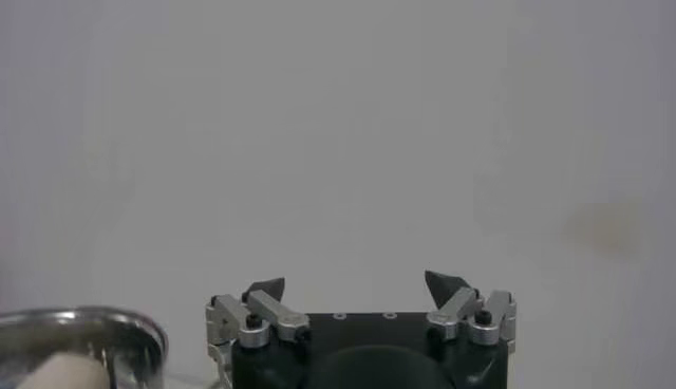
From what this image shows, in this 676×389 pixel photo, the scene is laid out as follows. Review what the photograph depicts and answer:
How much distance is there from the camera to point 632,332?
405 millimetres

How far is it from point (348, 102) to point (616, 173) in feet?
1.057

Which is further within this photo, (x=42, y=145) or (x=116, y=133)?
(x=42, y=145)

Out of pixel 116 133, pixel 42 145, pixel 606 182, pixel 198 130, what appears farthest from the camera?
pixel 42 145

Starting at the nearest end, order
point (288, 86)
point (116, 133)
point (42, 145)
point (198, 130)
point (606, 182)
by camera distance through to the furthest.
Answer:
point (606, 182), point (288, 86), point (198, 130), point (116, 133), point (42, 145)

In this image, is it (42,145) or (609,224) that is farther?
(42,145)

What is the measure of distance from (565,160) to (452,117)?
13.6 cm

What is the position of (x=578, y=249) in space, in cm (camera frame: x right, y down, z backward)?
(28.0, 5.8, -40.7)

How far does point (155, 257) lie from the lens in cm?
60.2

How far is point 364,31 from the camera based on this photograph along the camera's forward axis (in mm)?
436

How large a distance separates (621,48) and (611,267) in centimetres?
24.2

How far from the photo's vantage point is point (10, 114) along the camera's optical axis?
640 mm

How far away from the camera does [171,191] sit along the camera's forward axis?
1.823ft

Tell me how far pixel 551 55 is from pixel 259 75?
1.189ft

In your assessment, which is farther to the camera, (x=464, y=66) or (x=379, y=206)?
(x=379, y=206)

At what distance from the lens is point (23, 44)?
60.6 centimetres

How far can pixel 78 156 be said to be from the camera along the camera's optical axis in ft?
2.017

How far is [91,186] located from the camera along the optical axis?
0.623 metres

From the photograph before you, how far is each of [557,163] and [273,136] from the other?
14.19 inches

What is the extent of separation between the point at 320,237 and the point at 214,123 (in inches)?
9.04

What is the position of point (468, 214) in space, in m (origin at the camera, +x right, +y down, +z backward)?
(0.159, 0.016, -0.434)

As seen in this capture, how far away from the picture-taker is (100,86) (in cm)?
57.1

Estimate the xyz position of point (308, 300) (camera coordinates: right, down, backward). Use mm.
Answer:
(-47, 146, -513)
